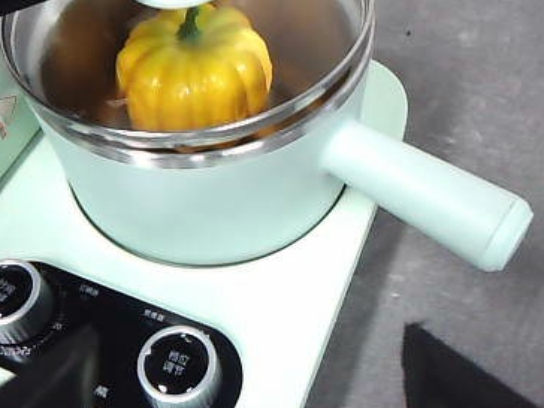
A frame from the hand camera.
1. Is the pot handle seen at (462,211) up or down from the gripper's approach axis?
down
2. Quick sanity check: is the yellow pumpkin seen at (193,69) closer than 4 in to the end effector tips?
no
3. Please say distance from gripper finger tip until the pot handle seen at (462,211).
6.2 in
